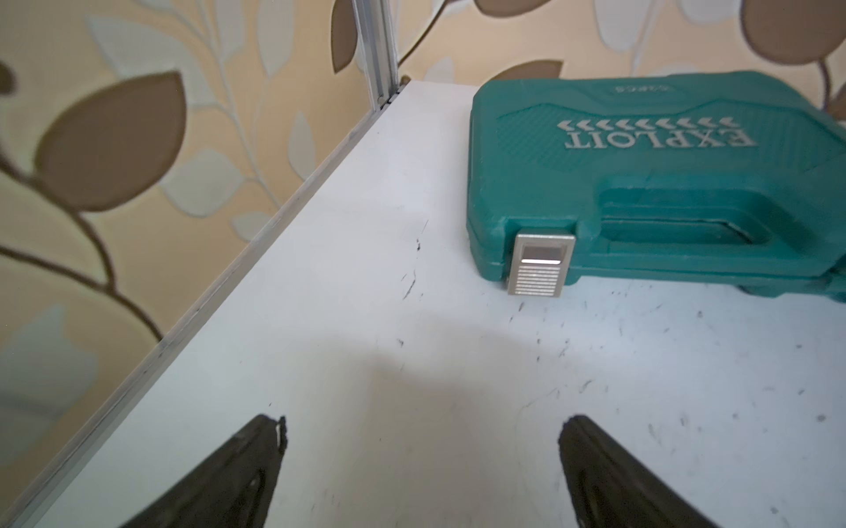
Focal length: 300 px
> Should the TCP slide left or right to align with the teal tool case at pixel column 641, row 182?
right
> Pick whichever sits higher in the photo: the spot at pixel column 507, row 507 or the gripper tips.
the gripper tips
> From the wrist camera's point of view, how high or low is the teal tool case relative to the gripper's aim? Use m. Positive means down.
-0.048
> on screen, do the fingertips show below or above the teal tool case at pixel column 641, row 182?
below
